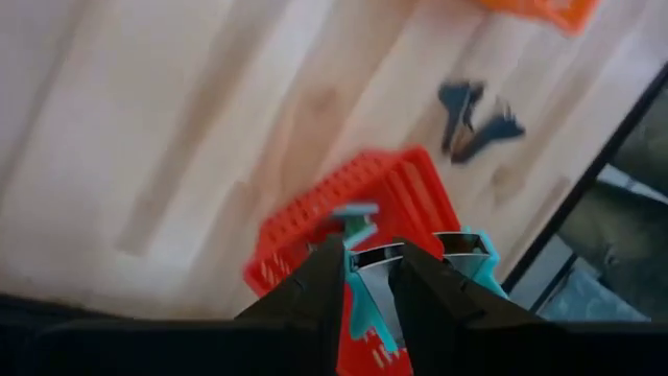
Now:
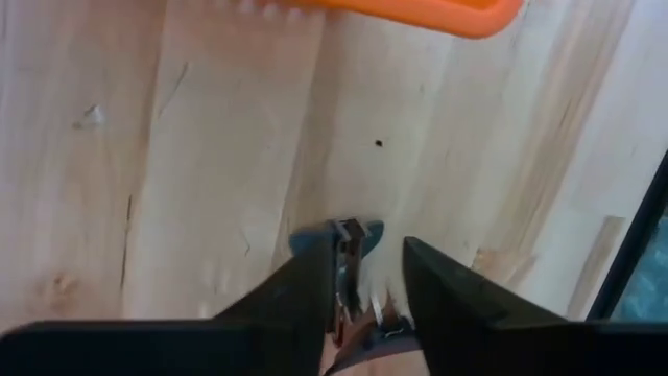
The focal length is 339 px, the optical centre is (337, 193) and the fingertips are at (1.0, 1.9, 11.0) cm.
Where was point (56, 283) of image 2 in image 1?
[330, 91]
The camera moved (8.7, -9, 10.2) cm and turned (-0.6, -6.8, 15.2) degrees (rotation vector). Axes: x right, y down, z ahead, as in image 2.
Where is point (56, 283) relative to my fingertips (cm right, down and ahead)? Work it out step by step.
Same point in image 1: (330, 91)
Lens distortion: small
Corrected for the turn = (330, 91) rotated by (0.6, 6.8, -15.2) degrees = (343, 87)
Parallax in x = 343 - 56 = 287 px
Pixels from centre = 343 - 337 = 6 px
Depth = (focal length × move right - pixels from centre × move ahead) / parallax = (339 × 8.7 - 6 × 10.2) / 287 = (2949.3 - 61.2) / 287 = 2888.1 / 287 = 10.1 cm
Right of the camera = (x - centre x) × depth / focal length = (56 - 337) × 10.1 / 339 = -8.4 cm
Down from the camera = (y - centre y) × depth / focal length = (283 - 193) × 10.1 / 339 = 2.7 cm
Offset = (right, down, depth) - fingertips = (-8.4, 2.7, 10.1) - (1.0, 1.9, 11.0) = (-9.4, 0.8, -0.9) cm
Between the fingers? no
